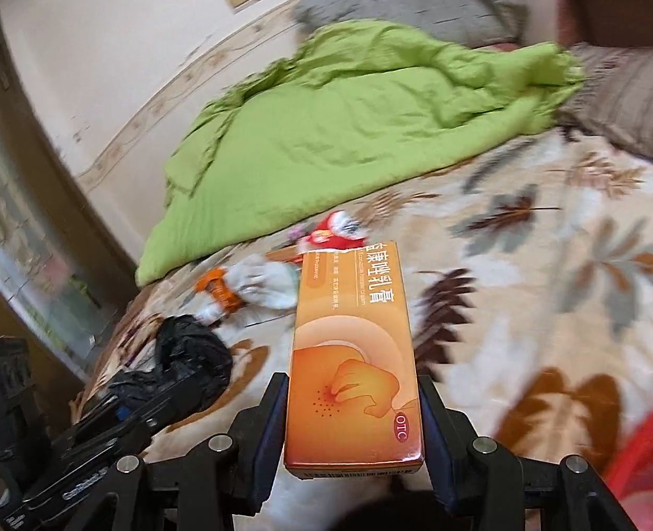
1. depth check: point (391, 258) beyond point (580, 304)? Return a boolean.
False
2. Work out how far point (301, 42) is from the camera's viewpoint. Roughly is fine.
87 centimetres.
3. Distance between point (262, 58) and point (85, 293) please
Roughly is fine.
109 centimetres.
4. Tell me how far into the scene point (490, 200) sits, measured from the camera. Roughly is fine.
41 centimetres.
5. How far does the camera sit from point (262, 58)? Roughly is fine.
91 centimetres.
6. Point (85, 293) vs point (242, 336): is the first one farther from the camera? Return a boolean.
True
